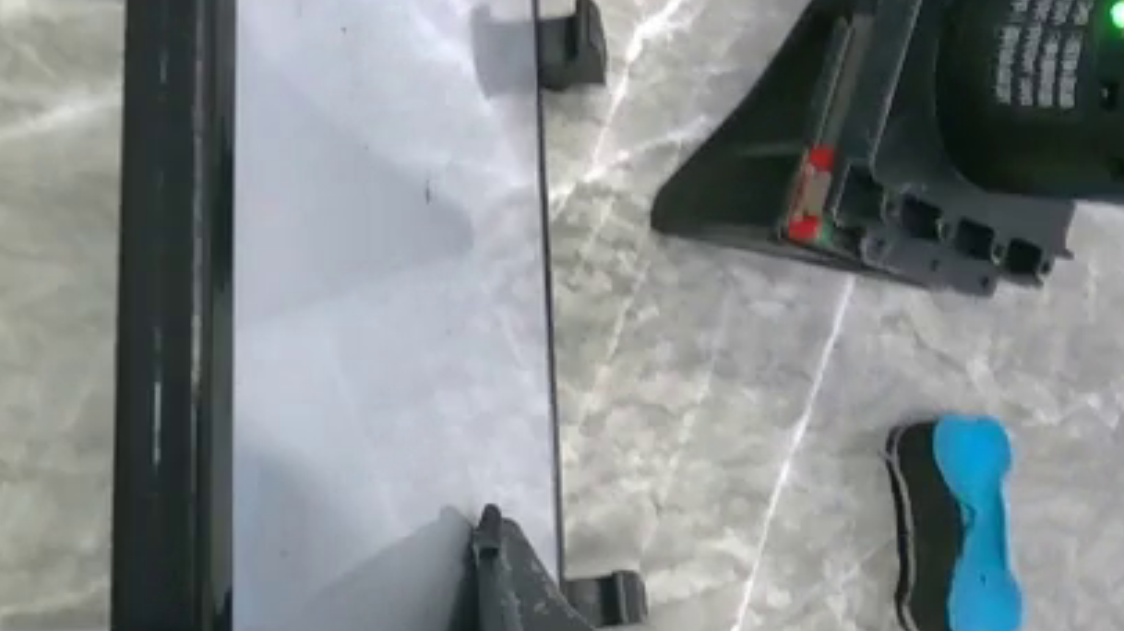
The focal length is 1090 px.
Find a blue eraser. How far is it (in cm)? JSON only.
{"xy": [959, 590], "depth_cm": 33.9}
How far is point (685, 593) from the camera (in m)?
0.311
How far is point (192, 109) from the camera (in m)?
0.078
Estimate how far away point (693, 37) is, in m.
0.341
